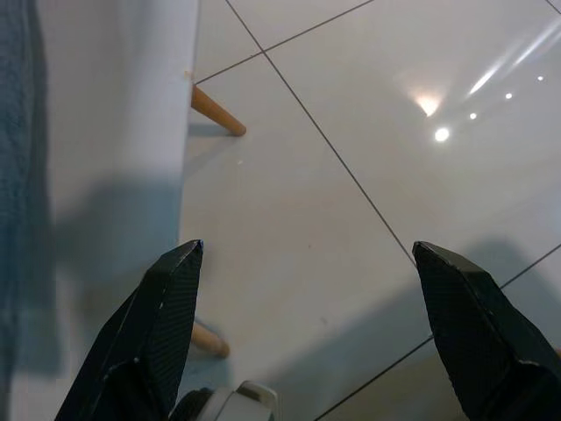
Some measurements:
Query: Quick one: point (390, 224) or point (506, 24), which is farther out from the camera? Tell me briefly.
Result: Point (506, 24) is the farther one.
Query: Tell me which of point (248, 49) and point (495, 366) is more distant from the lens. Tell me briefly.
Result: Point (248, 49), I'd say.
Query: Which is closer to the camera if you compare point (441, 60) and point (162, 396)? Tell me briefly.
Result: It looks like point (162, 396) is nearer.
Query: Could you estimate how far point (538, 407) is from the camera? Tell me briefly.
Result: Around 7.0 centimetres.
Query: How much distance lies between point (538, 407) and point (495, 366), point to point? Tell me briefly.
Result: roughly 1.2 centimetres
